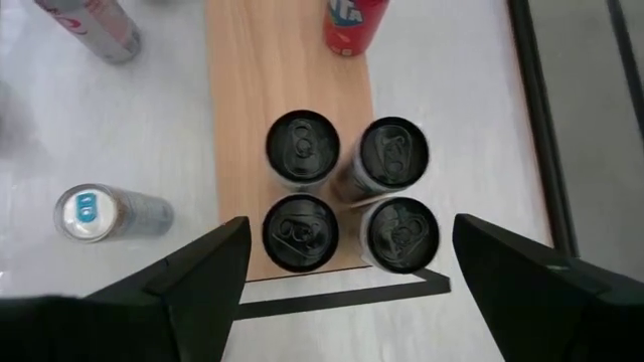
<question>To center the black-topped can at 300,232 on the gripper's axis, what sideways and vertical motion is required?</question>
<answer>left 2.5 cm, down 5.8 cm</answer>
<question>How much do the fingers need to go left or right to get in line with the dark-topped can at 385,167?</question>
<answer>right 3.6 cm</answer>
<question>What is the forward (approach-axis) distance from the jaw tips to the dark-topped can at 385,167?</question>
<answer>13.3 cm</answer>
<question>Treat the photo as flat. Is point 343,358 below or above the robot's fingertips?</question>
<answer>below</answer>
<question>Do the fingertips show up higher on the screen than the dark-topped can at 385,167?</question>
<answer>no</answer>
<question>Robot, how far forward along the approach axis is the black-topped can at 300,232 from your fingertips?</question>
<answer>10.4 cm</answer>
